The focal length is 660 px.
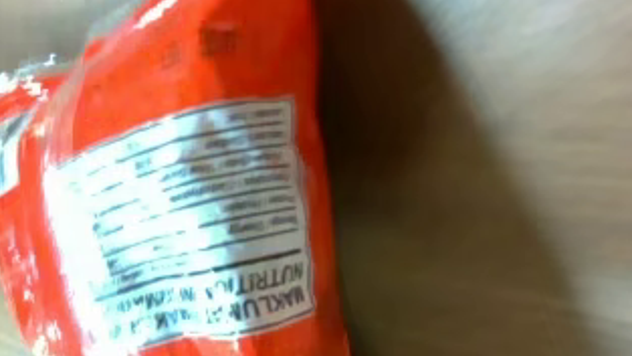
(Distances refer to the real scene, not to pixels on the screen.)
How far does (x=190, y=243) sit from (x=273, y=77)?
0.025 m

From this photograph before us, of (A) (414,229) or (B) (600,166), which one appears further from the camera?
(A) (414,229)

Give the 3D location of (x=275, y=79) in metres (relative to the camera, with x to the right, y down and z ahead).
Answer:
(-0.006, -0.013, 0.089)

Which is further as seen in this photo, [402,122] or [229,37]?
[402,122]

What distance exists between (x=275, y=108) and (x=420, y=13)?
28 millimetres

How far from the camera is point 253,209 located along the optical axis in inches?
3.36

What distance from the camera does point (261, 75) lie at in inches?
3.46

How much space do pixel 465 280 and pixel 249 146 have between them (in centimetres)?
4.8

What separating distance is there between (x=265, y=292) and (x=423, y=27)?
0.046 m

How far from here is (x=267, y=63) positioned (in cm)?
8.8

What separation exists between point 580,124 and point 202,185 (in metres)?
0.052

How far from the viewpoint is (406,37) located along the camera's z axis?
0.103m

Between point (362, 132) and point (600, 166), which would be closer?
point (600, 166)

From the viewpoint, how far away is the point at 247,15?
0.288 ft

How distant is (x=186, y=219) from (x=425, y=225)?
0.045 metres

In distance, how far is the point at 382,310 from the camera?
0.412 feet

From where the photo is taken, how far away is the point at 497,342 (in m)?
0.113

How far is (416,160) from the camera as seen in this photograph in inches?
4.31

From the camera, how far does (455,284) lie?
11.3cm

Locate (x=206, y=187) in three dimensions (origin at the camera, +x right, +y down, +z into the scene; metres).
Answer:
(-0.014, 0.001, 0.083)

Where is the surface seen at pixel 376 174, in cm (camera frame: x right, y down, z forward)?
(1.0, 0.0, 11.5)
